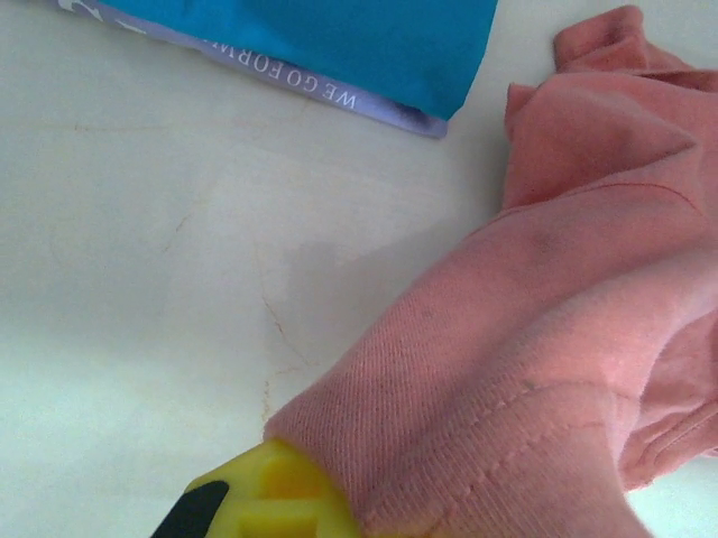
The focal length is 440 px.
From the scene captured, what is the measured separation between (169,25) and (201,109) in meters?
0.054

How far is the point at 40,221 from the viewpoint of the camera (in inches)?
9.47

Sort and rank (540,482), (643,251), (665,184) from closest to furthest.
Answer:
(540,482), (643,251), (665,184)

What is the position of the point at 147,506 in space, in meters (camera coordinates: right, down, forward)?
(-0.121, 0.136, 0.249)

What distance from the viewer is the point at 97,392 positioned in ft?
0.804

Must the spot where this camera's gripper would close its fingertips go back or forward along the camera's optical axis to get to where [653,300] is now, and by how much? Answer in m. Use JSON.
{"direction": "forward", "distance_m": 0.029}

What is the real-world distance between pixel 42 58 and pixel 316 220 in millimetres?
173

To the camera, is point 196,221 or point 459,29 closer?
point 459,29

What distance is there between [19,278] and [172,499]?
0.150 meters

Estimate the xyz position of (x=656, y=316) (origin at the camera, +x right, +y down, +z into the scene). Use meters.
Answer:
(0.082, 0.013, 0.121)

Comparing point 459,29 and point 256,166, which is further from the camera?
point 256,166

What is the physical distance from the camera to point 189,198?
24.9 centimetres

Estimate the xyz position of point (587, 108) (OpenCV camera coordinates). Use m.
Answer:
(0.107, -0.076, 0.206)

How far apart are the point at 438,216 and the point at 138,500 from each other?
23.8 centimetres

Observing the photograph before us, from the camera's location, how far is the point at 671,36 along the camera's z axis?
0.919ft

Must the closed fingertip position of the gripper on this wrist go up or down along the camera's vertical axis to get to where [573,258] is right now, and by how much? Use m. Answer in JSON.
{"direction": "up", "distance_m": 0.038}

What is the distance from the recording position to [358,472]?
66mm

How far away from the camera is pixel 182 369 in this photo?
0.250 m

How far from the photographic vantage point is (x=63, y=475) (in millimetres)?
244

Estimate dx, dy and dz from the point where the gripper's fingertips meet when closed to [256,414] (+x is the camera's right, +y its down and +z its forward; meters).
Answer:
(-0.061, 0.050, 0.161)

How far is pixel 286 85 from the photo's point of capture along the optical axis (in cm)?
24.5

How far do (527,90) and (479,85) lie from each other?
4.5cm

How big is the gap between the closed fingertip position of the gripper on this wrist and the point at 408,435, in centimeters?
1.9

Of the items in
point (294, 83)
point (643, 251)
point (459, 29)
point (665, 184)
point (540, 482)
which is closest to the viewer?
point (540, 482)

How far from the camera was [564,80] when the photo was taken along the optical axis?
22.3 cm

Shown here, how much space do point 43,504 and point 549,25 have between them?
40.8 centimetres
